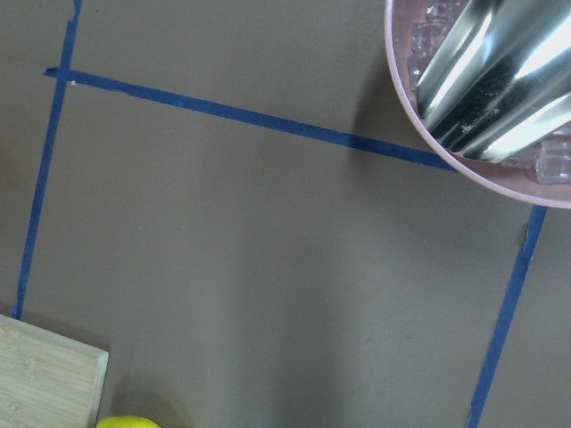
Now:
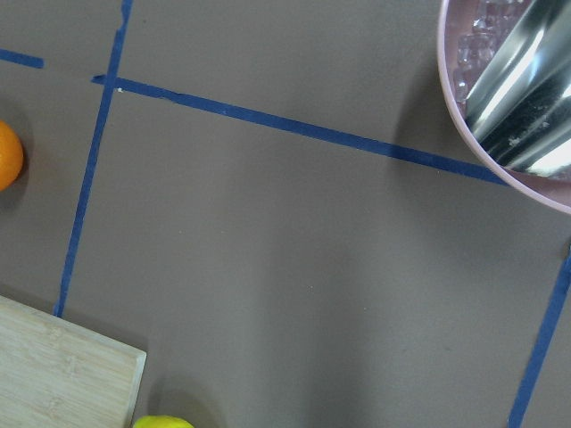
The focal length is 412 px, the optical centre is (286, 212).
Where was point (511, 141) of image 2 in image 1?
[464, 128]
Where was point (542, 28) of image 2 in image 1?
[491, 11]
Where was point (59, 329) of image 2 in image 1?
[16, 331]
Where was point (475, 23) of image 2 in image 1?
[429, 10]
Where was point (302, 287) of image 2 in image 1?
[265, 281]
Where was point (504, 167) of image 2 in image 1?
[456, 154]
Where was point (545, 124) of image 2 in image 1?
[496, 110]
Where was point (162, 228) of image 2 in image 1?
[121, 225]
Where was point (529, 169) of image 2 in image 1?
[481, 156]
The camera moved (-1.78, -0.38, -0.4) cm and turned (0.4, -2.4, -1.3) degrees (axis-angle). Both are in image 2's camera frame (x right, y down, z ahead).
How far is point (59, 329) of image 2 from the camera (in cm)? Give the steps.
Match in image 1: (16, 331)
Lens distortion: small
Without the rotation = (16, 331) rotated by (-0.4, 2.4, 1.3) degrees = (37, 325)
Parallax in x = 37 − 59 = -22 px
Pixels from centre = 37 − 286 = -249 px
Depth = (focal length × move right − pixels from centre × move ahead) / parallax = (412 × (-1.78) − (-249) × (-0.4)) / (-22) = (-733.36 − 99.6) / (-22) = -832.96 / (-22) = 37.9 cm
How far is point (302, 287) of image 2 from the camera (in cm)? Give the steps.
Match in image 1: (265, 281)
Lens distortion: small
Without the rotation = (265, 281) rotated by (-0.4, 2.4, 1.3) degrees = (281, 284)
Parallax in x = 281 − 302 = -21 px
Pixels from centre = 281 − 286 = -5 px
Depth = (focal length × move right − pixels from centre × move ahead) / parallax = (412 × (-1.78) − (-5) × (-0.4)) / (-21) = (-733.36 − 2) / (-21) = -735.36 / (-21) = 35.0 cm
